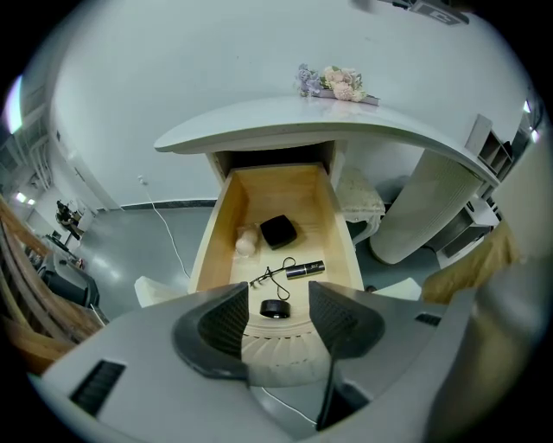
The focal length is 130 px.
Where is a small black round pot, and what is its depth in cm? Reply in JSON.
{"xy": [275, 309], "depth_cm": 18.3}
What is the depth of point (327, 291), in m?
0.072
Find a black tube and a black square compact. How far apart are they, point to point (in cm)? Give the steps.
Black tube: at (306, 269), depth ~ 23.8 cm
Black square compact: at (279, 231), depth ~ 28.3 cm
Gap in the image plane ~ 8.7 cm
Depth gap = 28.3 - 23.8 = 4.5 cm
Straight-line distance = sqrt(gap in the image plane**2 + depth gap**2) = sqrt(8.7**2 + 4.5**2) = 9.8 cm
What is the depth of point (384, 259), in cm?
70.0
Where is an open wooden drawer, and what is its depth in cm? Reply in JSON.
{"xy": [226, 224], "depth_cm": 24.8}
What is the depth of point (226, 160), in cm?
29.6
